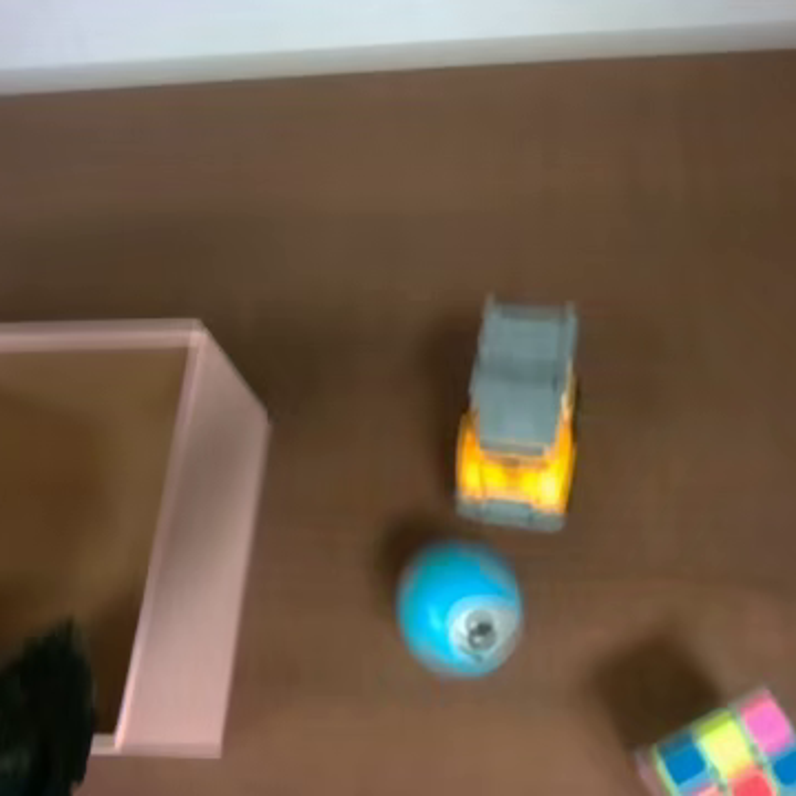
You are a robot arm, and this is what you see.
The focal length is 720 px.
How big is the gap between the gripper tips and the pastel multicoloured puzzle cube @ (737, 755)? Report lengths in centimeters. Roughly is fine. -> 25
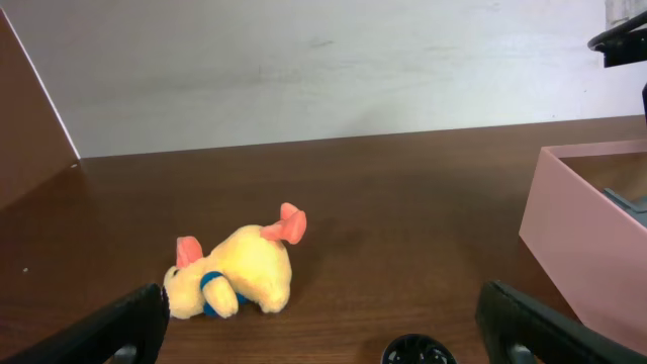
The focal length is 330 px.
How big is the gap between the gripper tips and the plush animal @ (244, 273)? Report lengths in centimeters. Roughly is fine. -> 21
